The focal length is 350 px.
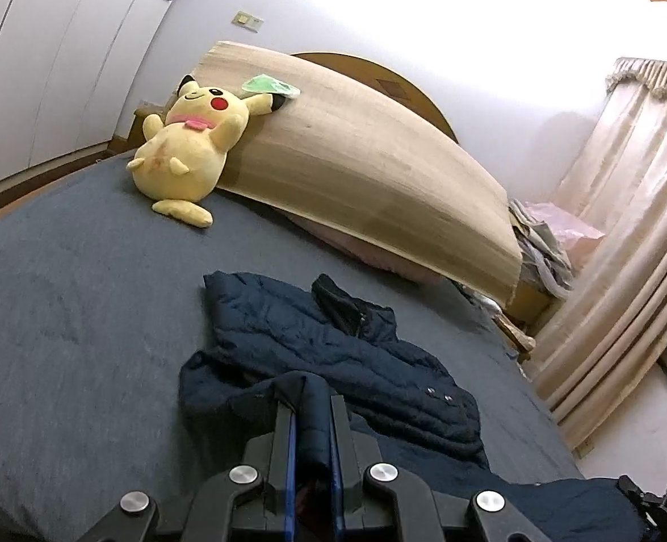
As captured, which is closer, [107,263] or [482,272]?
[107,263]

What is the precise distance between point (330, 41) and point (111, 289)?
6.051 ft

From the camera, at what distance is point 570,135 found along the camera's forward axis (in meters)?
1.852

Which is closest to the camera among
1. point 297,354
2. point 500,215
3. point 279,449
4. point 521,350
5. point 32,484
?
point 279,449

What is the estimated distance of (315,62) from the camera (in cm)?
164.1

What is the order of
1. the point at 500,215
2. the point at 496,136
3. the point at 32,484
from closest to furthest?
the point at 32,484 → the point at 500,215 → the point at 496,136

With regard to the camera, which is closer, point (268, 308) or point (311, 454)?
point (311, 454)

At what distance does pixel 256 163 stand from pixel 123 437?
2.300ft

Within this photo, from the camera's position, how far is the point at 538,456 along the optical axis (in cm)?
62.5

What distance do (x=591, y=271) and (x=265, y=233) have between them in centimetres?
173.3

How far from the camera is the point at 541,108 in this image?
179.3cm

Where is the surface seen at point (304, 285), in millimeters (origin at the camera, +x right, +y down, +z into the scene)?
(-57, 29, 684)

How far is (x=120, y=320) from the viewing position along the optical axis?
355 mm

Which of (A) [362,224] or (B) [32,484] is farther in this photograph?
(A) [362,224]

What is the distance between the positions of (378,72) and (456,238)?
129.3cm

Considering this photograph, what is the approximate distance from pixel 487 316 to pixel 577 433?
0.726 meters

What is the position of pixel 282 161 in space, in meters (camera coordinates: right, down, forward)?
(-0.119, -0.270, 0.817)

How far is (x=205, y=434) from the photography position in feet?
0.983

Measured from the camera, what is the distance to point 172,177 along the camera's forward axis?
58.1 centimetres

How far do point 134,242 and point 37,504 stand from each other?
42.6 cm

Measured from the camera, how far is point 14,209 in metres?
0.382

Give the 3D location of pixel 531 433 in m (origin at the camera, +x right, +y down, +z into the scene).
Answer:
(0.514, 0.389, 0.705)

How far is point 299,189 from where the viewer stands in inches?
33.34
